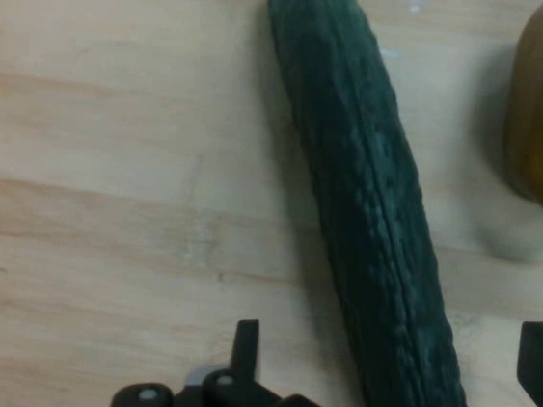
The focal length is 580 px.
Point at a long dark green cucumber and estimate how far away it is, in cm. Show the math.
Position in the image: (336, 79)
Opposite edges: (321, 225), (421, 200)
Span in the image = √((421 − 321)² + (225 − 200)²) = 103 px
Physical span ≈ 3.6 cm
Distance = focal length × physical span / span in the image = 580 × 3.6 / 103 = 20.3 cm
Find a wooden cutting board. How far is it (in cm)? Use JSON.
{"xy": [149, 209], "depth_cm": 23.7}
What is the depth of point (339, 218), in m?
0.199
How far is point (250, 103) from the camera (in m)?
0.244
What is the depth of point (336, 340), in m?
0.225
